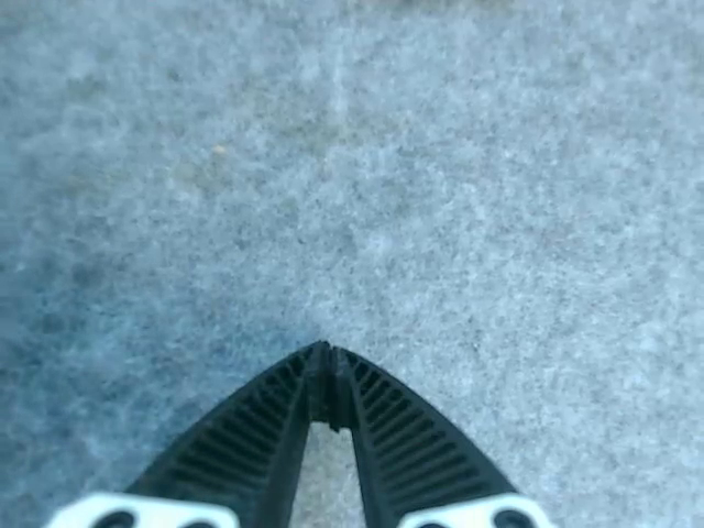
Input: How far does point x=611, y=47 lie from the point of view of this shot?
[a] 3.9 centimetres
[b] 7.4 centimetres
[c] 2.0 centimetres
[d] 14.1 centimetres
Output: [d] 14.1 centimetres
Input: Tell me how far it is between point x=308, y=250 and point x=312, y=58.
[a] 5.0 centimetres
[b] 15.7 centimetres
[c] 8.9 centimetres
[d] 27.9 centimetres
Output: [a] 5.0 centimetres
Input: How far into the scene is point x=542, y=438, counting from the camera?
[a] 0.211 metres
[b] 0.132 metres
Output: [b] 0.132 metres
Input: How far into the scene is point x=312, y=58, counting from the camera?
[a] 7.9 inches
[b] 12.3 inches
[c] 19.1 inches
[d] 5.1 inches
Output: [d] 5.1 inches
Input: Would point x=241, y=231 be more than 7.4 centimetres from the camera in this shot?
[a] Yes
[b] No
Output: [a] Yes
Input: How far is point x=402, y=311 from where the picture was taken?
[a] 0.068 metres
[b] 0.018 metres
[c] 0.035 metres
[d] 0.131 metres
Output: [d] 0.131 metres
